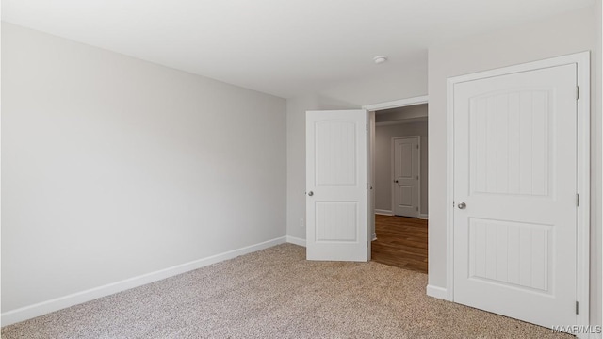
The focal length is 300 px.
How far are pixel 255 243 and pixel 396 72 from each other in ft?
9.75

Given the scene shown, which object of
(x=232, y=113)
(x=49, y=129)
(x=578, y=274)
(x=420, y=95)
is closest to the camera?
(x=578, y=274)

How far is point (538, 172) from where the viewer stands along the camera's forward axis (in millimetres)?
2268

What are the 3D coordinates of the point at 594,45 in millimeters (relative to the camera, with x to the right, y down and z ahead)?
(2038, -860, 2059)

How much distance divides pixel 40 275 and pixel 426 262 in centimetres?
401

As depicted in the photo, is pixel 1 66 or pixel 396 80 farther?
pixel 396 80

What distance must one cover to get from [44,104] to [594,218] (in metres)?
4.28

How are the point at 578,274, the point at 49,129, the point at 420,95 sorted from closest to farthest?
the point at 578,274 < the point at 49,129 < the point at 420,95

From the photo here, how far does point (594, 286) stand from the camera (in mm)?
2047

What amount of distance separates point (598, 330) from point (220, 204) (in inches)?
143

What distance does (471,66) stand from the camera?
2586 millimetres

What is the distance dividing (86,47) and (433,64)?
3.22 meters

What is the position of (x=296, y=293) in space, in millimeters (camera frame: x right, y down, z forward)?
(-49, 1182, 2828)

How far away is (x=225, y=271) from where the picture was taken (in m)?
3.44

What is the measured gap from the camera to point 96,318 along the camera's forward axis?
7.88ft

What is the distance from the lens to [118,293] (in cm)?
287

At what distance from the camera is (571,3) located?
6.74 ft

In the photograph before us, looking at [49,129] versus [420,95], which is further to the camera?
[420,95]

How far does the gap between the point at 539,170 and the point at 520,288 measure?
0.95 metres

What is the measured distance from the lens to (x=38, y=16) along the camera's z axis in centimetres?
223

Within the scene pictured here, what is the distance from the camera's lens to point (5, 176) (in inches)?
90.0

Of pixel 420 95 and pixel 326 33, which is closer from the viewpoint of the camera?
pixel 326 33

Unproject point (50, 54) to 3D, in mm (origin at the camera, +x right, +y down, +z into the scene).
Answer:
(-2128, -978, 2512)
